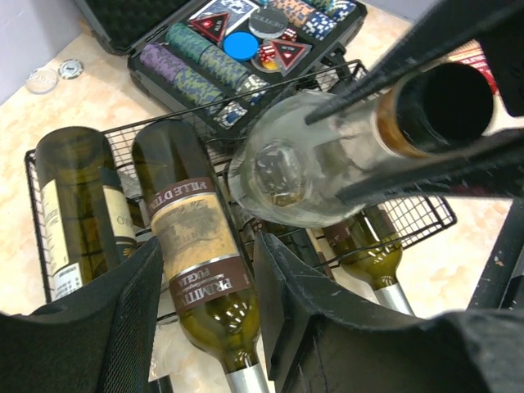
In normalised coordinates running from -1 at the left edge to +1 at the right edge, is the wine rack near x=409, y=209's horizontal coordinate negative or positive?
positive
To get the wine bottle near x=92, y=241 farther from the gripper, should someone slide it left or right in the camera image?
left
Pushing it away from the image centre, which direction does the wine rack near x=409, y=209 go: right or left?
right
